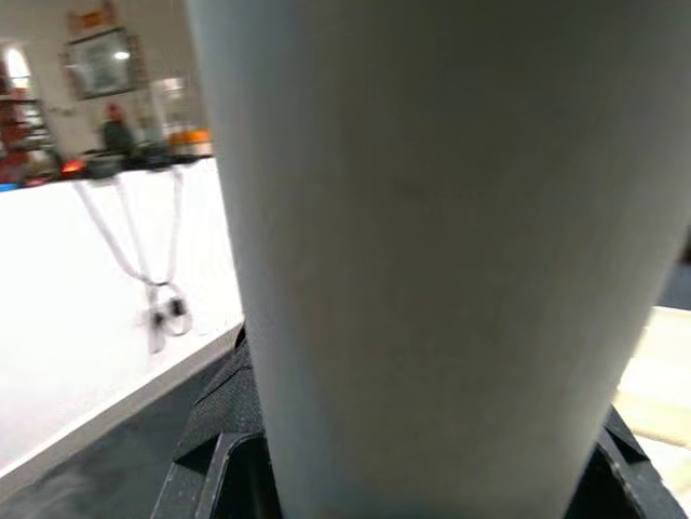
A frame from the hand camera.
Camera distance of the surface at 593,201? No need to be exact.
4 cm.

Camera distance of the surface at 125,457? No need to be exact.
34 cm.

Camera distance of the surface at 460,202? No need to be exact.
4 cm.

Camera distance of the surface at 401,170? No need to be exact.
4 cm.

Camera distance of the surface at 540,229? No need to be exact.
4 cm.

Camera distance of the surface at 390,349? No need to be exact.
5 cm.

